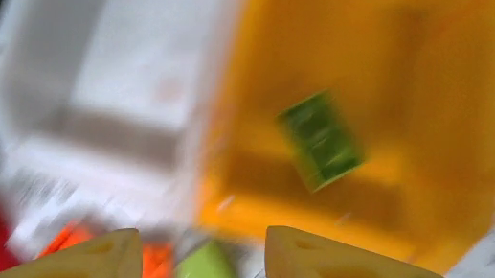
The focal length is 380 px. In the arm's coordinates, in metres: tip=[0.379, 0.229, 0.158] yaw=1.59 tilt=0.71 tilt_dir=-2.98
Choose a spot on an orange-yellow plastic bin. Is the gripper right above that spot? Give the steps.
Orange-yellow plastic bin: pixel (373, 4)
Spot straight below the gripper: (228, 223)
Error right in the picture: about 0.101 m
Error up in the picture: about 0.135 m
Picture right, in the arm's axes = (cos(yaw), sin(yaw)) = (cos(1.59), sin(1.59)) = (-0.019, 1.000)
Picture up, in the arm's axes = (-sin(yaw), cos(yaw)) = (-1.000, -0.019)
Move = error right * picture right + error up * picture up = 0.101 * (-0.019, 1.000) + 0.135 * (-1.000, -0.019) = (-0.137, 0.098) m
New position = tip + move = (0.379, 0.229) + (-0.137, 0.098) = (0.242, 0.327) m
Distance to move = sqrt((-0.137)^2 + 0.098^2) = 0.168 m
Lined up (within 0.02 m)? 0.168 >= 0.02, so no
